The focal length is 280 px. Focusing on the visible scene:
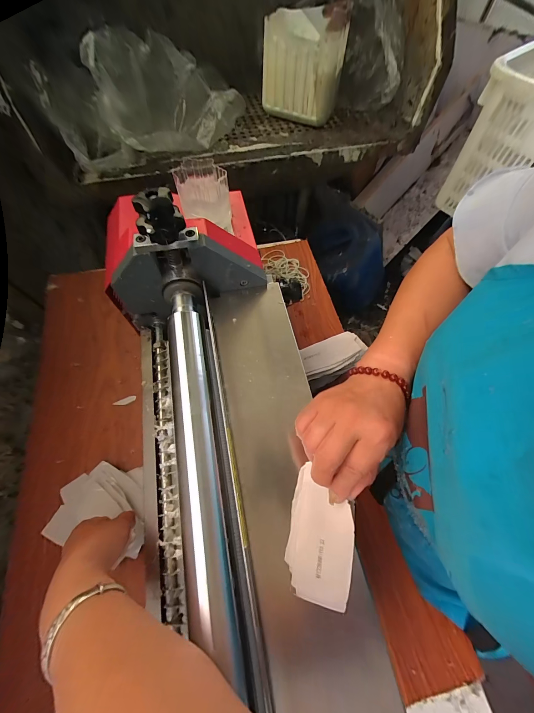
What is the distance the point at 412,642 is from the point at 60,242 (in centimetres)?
132.9

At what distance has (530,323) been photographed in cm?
17.0

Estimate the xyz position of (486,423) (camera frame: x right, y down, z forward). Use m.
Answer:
(0.136, 0.041, 0.170)

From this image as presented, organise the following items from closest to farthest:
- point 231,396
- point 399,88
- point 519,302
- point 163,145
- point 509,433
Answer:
point 509,433, point 519,302, point 231,396, point 163,145, point 399,88

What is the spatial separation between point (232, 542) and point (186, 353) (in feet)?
0.610

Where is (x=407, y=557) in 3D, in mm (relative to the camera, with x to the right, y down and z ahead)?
(199, 284, 390)

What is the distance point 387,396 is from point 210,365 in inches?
7.34

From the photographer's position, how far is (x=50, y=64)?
67.1 cm

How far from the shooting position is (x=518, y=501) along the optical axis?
0.450ft

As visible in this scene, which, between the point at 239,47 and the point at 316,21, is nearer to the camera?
the point at 316,21

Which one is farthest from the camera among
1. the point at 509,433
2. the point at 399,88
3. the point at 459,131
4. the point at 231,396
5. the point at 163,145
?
the point at 459,131

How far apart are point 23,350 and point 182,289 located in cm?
46.4

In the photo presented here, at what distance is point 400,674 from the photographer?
35.8cm

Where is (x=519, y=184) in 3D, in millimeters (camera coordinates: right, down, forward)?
(240, -164, 261)

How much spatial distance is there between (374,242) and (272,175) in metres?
0.508

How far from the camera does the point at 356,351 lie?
48.5 centimetres

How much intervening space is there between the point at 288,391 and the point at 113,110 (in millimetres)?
791

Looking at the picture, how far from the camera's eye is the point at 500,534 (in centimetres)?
13.8

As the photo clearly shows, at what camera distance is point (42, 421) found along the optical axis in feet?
1.591

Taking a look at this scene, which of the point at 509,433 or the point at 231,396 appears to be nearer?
the point at 509,433

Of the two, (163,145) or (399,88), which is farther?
(399,88)

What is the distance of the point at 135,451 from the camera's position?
47.2cm

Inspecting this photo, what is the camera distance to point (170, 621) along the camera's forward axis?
26.2 centimetres
